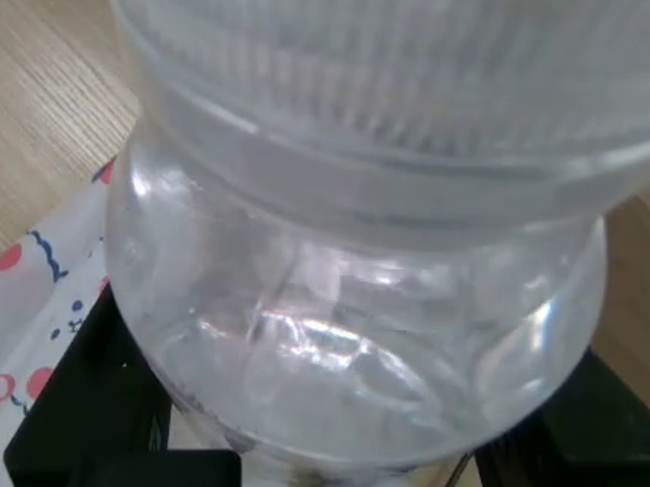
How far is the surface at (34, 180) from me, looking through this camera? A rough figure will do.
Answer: 250 mm.
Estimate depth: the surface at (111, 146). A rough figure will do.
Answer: 266 mm.
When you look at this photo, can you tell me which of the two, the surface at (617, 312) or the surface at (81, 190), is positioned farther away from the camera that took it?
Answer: The surface at (617, 312).
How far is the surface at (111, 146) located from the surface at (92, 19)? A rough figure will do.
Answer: 81 mm.
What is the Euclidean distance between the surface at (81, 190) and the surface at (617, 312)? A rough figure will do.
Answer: 314 mm.
